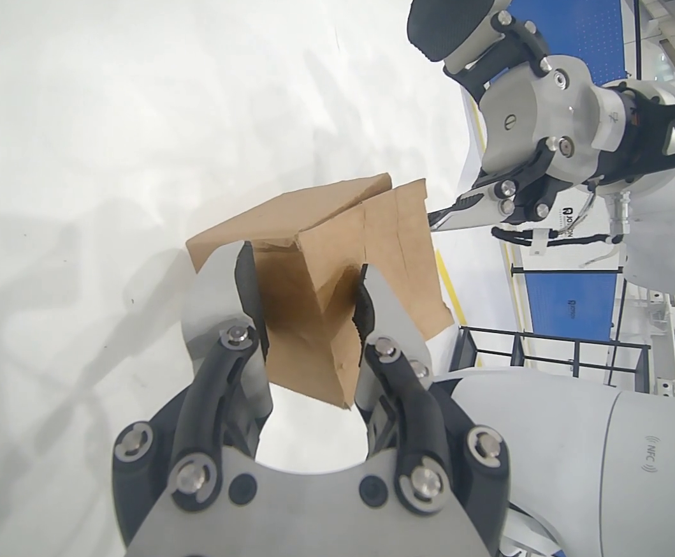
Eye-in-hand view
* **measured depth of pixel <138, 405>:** 5.2 in
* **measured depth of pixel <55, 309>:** 4.1 in
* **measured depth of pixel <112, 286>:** 4.8 in
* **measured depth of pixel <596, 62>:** 85.4 in
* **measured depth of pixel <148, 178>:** 5.2 in
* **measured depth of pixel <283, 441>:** 8.4 in
